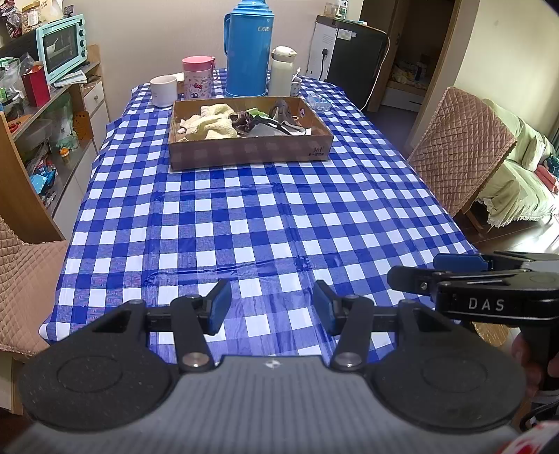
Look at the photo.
[INFO] sensor-to-shallow cardboard box at x=250, y=153 distance: 505 millimetres
[INFO] farther from camera (the white flask at x=281, y=71 vs the dark brown cloth at x=242, y=120): The white flask
[INFO] the pale yellow fluffy towel at x=213, y=122 depth (from camera): 497 millimetres
[INFO] pixel x=398, y=173 camera range: 586 millimetres
[INFO] distance from the tall blue thermos at x=249, y=48 to pixel x=396, y=146: 2151 millimetres
[INFO] the desk at x=244, y=217 depth estimate: 427 millimetres
[INFO] nearer of pixel x=396, y=146 and the pink lidded cup at x=197, y=77: The pink lidded cup at x=197, y=77
[INFO] closer: the tall blue thermos at x=249, y=48 or pixel x=116, y=57: The tall blue thermos at x=249, y=48
